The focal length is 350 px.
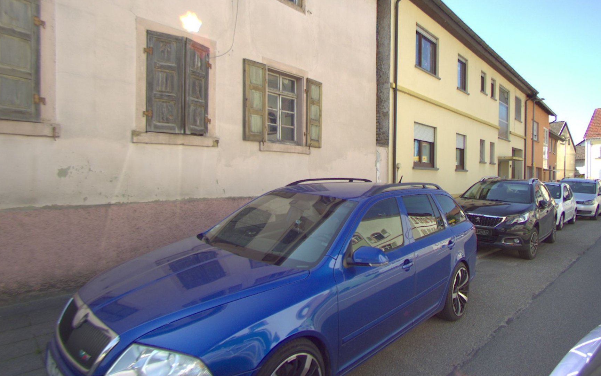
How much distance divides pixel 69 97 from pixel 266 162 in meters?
3.19

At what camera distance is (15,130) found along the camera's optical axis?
382 centimetres

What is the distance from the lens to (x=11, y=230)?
3.81 metres

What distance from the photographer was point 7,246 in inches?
150

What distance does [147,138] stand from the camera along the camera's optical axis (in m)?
4.85

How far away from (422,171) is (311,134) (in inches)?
206

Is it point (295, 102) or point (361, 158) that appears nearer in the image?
point (295, 102)

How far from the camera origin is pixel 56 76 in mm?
4103

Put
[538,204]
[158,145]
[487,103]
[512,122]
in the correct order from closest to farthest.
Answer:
[158,145] < [538,204] < [487,103] < [512,122]

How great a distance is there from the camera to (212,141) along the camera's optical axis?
18.3 feet

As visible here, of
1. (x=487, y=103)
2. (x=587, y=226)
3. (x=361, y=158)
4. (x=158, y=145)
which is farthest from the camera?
(x=487, y=103)

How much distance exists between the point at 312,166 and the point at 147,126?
138 inches

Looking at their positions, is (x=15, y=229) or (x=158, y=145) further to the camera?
(x=158, y=145)

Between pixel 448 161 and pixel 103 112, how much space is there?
11.2m

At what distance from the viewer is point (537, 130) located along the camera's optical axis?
24.1 m

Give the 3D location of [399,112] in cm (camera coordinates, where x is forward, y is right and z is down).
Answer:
(983, 284, -208)

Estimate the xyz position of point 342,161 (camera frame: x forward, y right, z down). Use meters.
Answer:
(8.11, 0.98, -0.62)

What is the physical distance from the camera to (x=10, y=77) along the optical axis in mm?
3723

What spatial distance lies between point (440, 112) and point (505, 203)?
5844 mm

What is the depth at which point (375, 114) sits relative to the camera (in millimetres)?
9041

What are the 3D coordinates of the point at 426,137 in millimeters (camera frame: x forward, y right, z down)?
(11312, 4157, -1597)

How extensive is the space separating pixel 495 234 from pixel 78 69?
733 cm

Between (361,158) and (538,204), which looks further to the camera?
(361,158)
